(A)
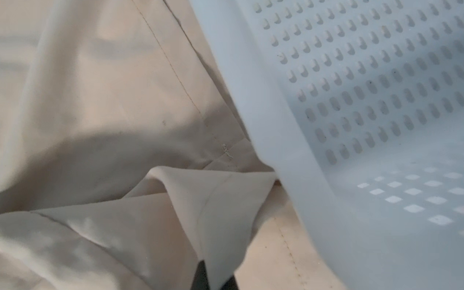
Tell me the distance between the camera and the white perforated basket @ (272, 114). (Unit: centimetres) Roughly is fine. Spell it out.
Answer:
Ten centimetres
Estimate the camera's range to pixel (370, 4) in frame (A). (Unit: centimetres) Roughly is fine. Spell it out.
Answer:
Twenty centimetres
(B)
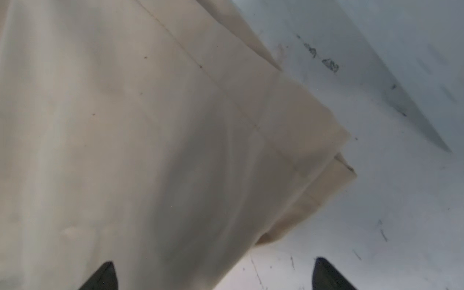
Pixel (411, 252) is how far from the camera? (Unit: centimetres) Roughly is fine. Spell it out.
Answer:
Twelve centimetres
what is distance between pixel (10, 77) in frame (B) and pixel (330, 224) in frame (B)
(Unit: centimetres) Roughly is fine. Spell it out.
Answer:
Twenty centimetres
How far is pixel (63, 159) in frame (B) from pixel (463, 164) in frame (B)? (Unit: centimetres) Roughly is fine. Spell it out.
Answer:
Twenty centimetres
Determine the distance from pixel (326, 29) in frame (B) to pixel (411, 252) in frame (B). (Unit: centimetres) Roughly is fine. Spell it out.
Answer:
Eleven centimetres
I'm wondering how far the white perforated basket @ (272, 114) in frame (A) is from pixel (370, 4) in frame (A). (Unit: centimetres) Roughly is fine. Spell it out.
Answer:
Seventeen centimetres
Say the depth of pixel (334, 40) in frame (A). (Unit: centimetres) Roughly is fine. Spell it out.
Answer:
Twenty centimetres
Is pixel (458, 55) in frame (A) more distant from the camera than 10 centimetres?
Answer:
Yep
